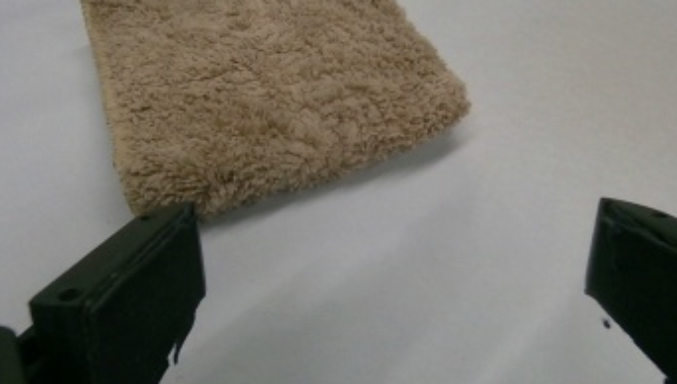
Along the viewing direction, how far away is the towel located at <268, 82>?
Around 16.4 centimeters.
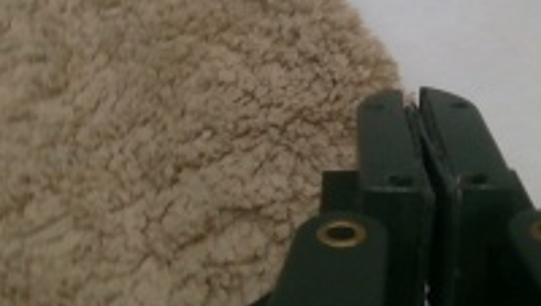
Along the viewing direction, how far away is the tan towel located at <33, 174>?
Around 13.5 centimeters.
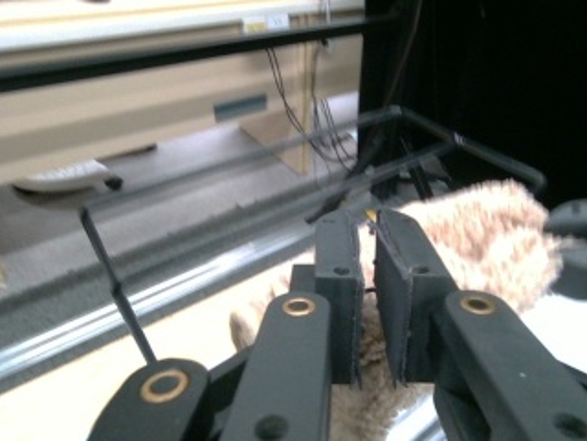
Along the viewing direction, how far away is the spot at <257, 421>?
Around 4.6 centimeters.
